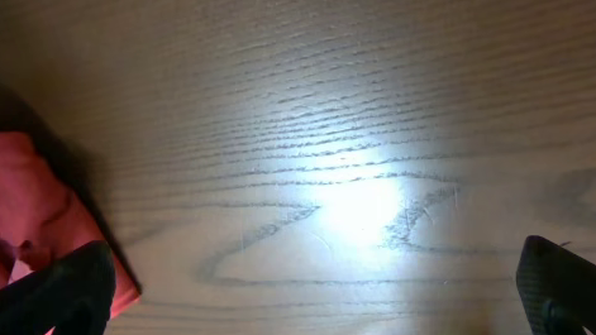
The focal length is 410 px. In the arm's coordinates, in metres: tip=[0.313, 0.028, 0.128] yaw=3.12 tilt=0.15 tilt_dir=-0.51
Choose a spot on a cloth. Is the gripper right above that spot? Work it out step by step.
Cloth: at (0, 218)
Where the gripper would land: (348, 96)
Error right in the image ≈ -0.207 m
Error up in the image ≈ -0.077 m
Image right, in the arm's axes = (cos(yaw), sin(yaw)) = (cos(3.12), sin(3.12)) = (-1.000, 0.022)
Image up, in the arm's axes = (-sin(yaw), cos(yaw)) = (-0.022, -1.000)
Move = error right × image right + error up × image up = -0.207 × (-1.000, 0.022) + (-0.077) × (-0.022, -1.000) = (0.209, 0.072) m
New position = tip + move = (0.313, 0.028) + (0.209, 0.072) = (0.522, 0.100) m
Distance to move = √(0.209² + 0.072²) = 0.221 m
Lined up (within 0.02 m)? 0.221 ≥ 0.02, so no
